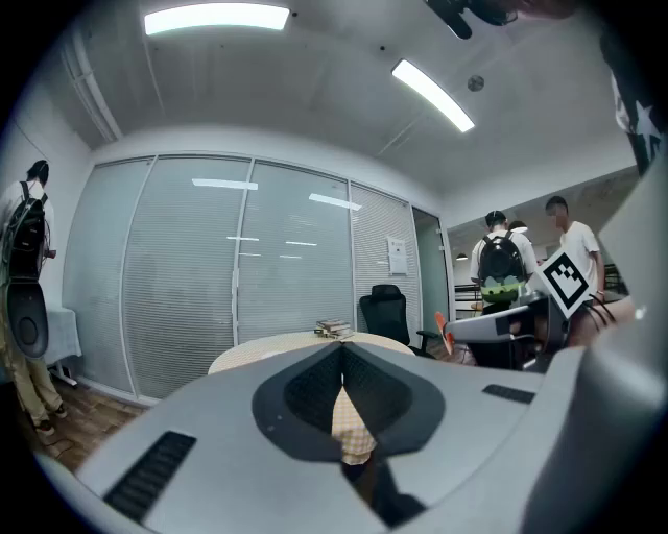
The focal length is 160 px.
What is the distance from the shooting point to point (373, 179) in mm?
1961

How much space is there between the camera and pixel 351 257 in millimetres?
1621

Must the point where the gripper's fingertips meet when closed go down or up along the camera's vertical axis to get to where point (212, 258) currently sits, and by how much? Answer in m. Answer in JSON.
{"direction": "up", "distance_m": 0.122}

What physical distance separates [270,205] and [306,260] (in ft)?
1.980

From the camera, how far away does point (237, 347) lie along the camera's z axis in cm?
77.3

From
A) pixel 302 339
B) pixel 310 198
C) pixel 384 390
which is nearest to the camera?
pixel 384 390

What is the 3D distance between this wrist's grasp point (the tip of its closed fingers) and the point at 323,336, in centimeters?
103.7

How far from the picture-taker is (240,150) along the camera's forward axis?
125.4cm

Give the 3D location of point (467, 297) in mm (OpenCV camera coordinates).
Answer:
(2612, 619, 2569)

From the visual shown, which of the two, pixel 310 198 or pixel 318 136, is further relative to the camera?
pixel 318 136

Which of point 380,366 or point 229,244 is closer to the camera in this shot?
point 380,366

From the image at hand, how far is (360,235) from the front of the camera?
171.6cm

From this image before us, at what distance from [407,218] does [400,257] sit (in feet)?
2.213

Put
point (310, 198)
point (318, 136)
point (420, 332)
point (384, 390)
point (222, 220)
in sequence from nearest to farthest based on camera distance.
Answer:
1. point (384, 390)
2. point (222, 220)
3. point (420, 332)
4. point (310, 198)
5. point (318, 136)

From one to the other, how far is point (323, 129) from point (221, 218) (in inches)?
69.01

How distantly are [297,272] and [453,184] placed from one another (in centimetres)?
328.6

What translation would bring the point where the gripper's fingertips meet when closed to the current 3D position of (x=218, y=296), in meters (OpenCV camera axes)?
(-0.918, 0.181, 0.944)

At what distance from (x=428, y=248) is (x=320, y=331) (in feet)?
8.117

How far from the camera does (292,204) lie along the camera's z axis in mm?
1428

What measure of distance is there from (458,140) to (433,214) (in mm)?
1410

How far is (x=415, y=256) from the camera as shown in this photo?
209.6 cm

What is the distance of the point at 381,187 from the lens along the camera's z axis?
2003 mm

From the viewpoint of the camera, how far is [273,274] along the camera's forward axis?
127.1 centimetres

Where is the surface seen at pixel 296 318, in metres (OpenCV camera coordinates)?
(-0.331, 0.448, 1.297)

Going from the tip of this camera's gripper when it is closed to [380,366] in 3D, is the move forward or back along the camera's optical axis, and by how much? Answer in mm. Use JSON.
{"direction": "back", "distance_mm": 40}

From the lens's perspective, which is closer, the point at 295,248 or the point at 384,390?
the point at 384,390

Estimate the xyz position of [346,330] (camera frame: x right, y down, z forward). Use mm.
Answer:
(71, 430, 1020)
